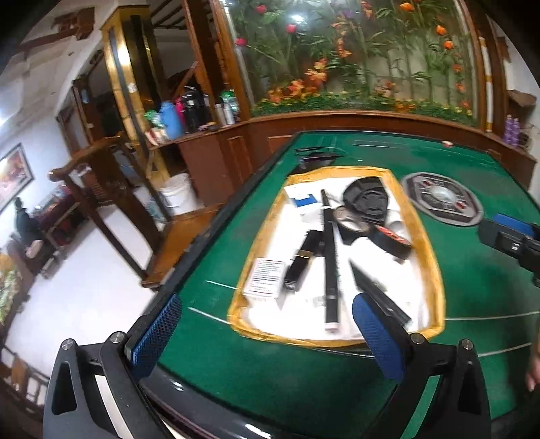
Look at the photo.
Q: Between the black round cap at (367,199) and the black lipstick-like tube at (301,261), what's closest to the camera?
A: the black lipstick-like tube
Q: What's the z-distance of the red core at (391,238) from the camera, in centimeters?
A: 18.7 centimeters
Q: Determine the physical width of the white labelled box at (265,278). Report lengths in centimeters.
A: 3.5 centimeters
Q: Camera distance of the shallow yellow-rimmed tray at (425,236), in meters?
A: 0.171 meters
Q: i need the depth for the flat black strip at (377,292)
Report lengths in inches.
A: 6.9 inches
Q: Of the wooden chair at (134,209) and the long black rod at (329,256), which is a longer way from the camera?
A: the wooden chair
